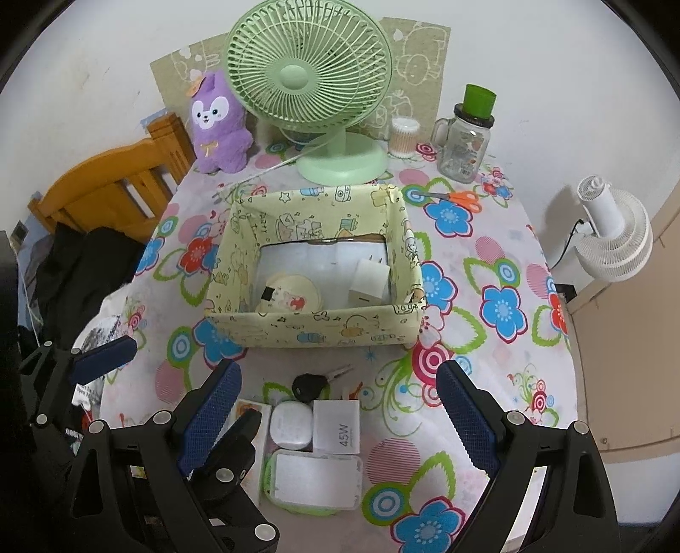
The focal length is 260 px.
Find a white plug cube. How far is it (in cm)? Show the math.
Pixel: (368, 283)
Edges: (352, 281), (385, 288)
Span in the image = sqrt((385 - 352)**2 + (288 - 281)**2) = 34 px
Physical span ~ 3.9 cm
Depth = focal length * physical span / span in the image = 260 * 3.9 / 34 = 29.8 cm
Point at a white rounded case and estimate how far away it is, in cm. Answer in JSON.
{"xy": [291, 423], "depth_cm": 24.2}
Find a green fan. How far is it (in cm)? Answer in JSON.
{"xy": [308, 85], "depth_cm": 23.6}
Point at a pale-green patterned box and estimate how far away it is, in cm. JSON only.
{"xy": [315, 330], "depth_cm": 23.3}
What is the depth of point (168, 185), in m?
0.60
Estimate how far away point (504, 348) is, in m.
0.28
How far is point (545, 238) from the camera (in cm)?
72.4
